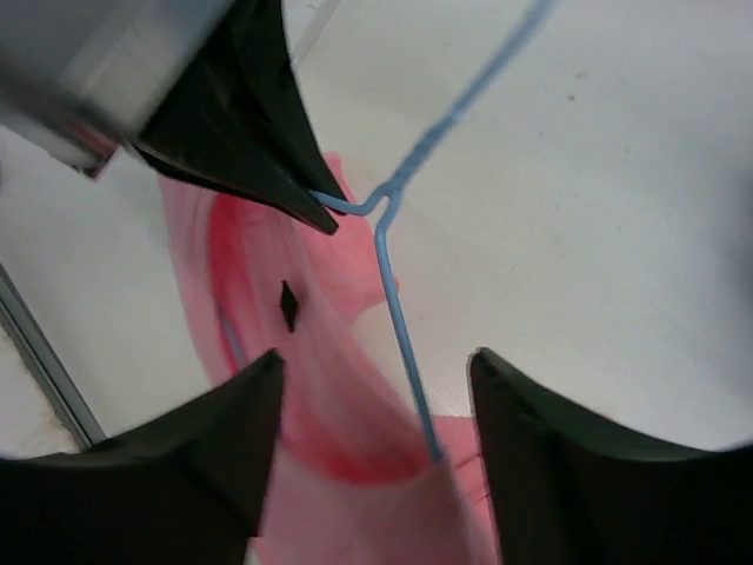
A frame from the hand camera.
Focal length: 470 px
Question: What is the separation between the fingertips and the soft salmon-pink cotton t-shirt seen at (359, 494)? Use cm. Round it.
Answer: about 18cm

